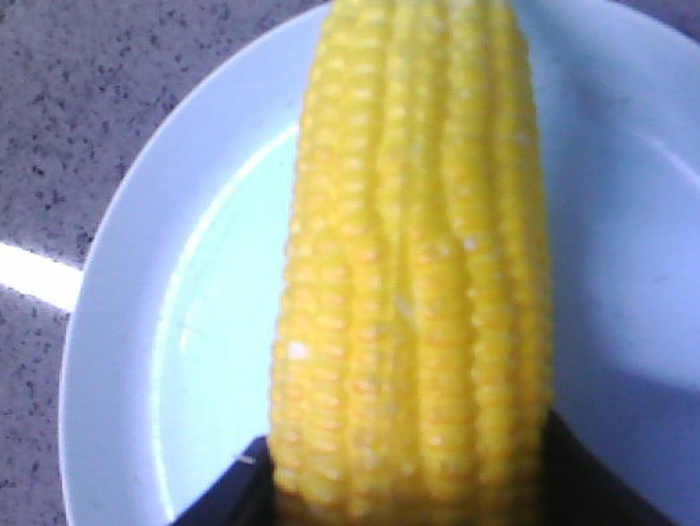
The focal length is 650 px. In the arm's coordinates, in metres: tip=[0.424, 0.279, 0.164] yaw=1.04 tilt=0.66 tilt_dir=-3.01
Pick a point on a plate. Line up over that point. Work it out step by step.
Plate: pixel (687, 188)
Where the gripper would land: (416, 481)
Error right in the picture ≈ 0.048 m
Error up in the picture ≈ 0.053 m
Picture right, in the arm's axes = (cos(yaw), sin(yaw)) = (cos(1.04), sin(1.04)) = (0.506, 0.862)
Picture up, in the arm's axes = (-sin(yaw), cos(yaw)) = (-0.862, 0.506)
Move = error right · picture right + error up · picture up = 0.048 · (0.506, 0.862) + 0.053 · (-0.862, 0.506) = (-0.021, 0.068) m
New position = tip + move = (0.424, 0.279) + (-0.021, 0.068) = (0.403, 0.347) m
Length of the move = √((-0.021)² + 0.068²) = 0.071 m
Lined up before moving (within 0.02 m)? 0.071 ≥ 0.02, so no
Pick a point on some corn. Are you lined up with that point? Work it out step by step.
Corn: pixel (410, 371)
Where the gripper would land: (416, 481)
Error right in the picture ≈ 0.011 m
Error up in the picture ≈ 0.019 m
Picture right, in the arm's axes = (cos(yaw), sin(yaw)) = (cos(1.04), sin(1.04)) = (0.506, 0.862)
Picture up, in the arm's axes = (-sin(yaw), cos(yaw)) = (-0.862, 0.506)
Move = error right · picture right + error up · picture up = 0.011 · (0.506, 0.862) + 0.019 · (-0.862, 0.506) = (-0.011, 0.019) m
New position = tip + move = (0.424, 0.279) + (-0.011, 0.019) = (0.413, 0.298) m
Length of the move = √((-0.011)² + 0.019²) = 0.022 m
Lined up (within 0.02 m)? 0.022 ≥ 0.02, so no
